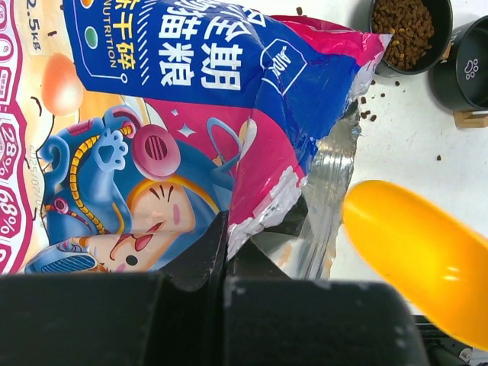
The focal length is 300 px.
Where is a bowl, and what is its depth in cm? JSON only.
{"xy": [460, 79], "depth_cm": 43.4}
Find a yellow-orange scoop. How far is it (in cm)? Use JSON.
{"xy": [424, 252], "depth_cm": 18.9}
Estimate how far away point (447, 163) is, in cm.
48.5
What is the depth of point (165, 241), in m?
0.17
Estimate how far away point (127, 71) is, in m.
0.17
